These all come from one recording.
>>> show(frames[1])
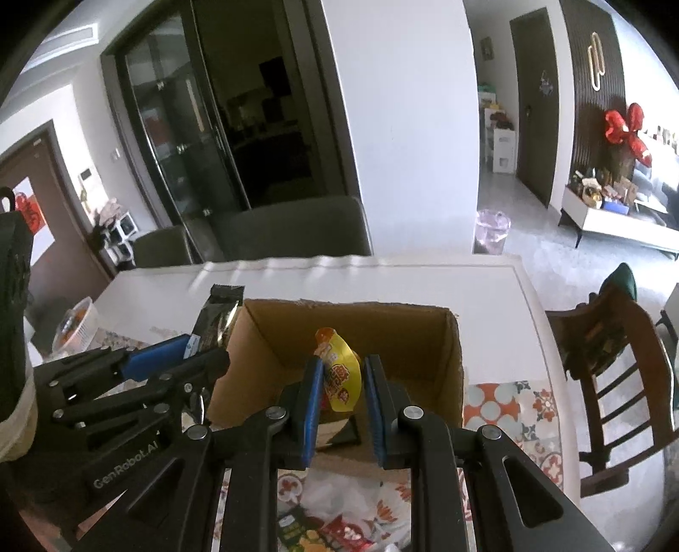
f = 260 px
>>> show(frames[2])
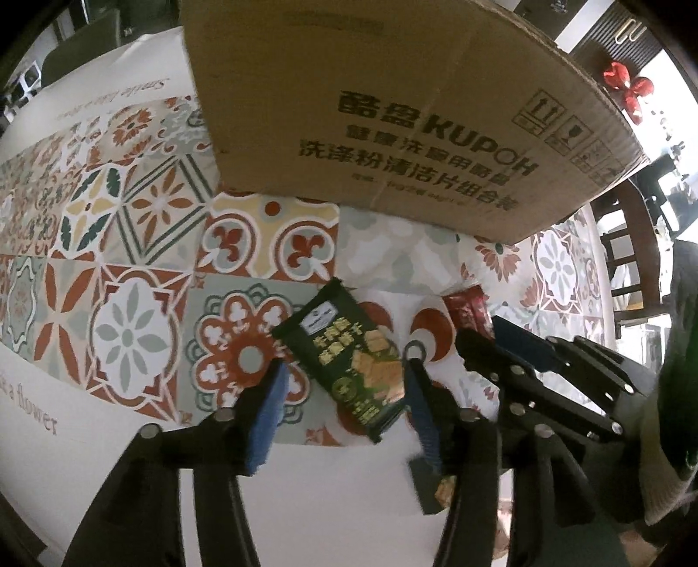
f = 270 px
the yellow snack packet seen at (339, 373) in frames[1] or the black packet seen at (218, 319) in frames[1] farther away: The black packet
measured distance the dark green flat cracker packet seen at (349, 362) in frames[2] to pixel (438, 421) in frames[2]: 0.075 metres
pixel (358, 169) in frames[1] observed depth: 1.145 metres
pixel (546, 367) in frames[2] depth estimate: 0.115 metres
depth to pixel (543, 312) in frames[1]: 0.359 metres
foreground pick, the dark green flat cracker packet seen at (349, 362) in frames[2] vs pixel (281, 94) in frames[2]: Pixel (281, 94) in frames[2]
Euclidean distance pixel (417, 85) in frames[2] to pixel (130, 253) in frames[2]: 0.199 metres
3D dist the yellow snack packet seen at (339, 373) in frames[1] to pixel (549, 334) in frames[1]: 0.401 metres
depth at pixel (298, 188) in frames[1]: 1.603 metres
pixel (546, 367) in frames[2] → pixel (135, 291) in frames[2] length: 0.258 metres
